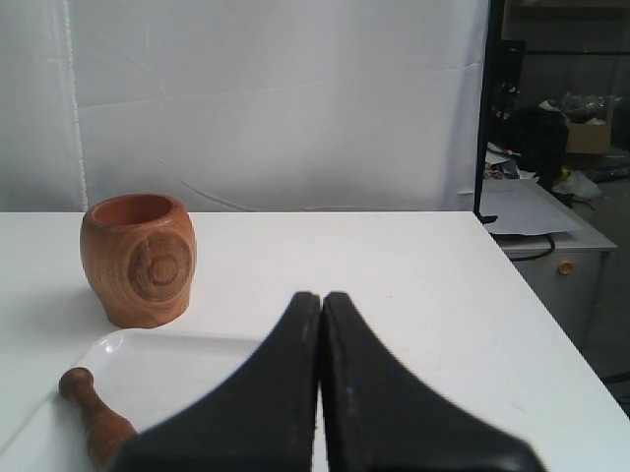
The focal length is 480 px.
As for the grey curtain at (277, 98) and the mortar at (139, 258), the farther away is the grey curtain.
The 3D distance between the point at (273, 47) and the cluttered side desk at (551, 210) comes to 0.776 meters.
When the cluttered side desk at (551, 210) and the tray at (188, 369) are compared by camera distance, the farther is the cluttered side desk.
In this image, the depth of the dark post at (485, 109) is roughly 0.780 meters.
